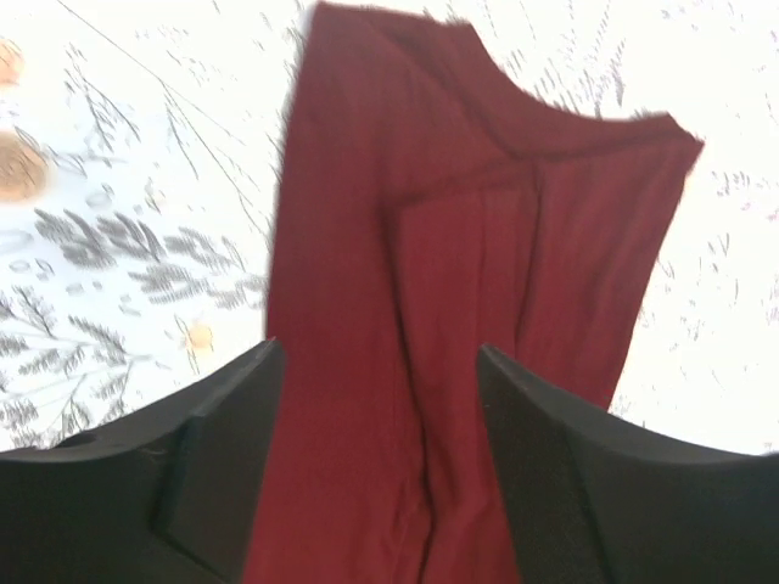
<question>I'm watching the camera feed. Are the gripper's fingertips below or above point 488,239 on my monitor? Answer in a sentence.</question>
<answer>In the picture, the gripper's fingertips are below point 488,239.</answer>
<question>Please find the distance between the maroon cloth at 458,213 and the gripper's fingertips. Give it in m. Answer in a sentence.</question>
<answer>The straight-line distance between the gripper tips and the maroon cloth at 458,213 is 0.129 metres.</answer>
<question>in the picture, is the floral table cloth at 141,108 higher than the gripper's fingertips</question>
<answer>Yes.</answer>
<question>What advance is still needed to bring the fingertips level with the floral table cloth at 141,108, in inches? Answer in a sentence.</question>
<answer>Measured along the approach axis, the fingertips are short of the floral table cloth at 141,108 by 4.2 inches.</answer>
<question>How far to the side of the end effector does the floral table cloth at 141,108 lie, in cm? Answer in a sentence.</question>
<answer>The side offset from the fingertips to the floral table cloth at 141,108 works out to 10.0 centimetres to the left.</answer>
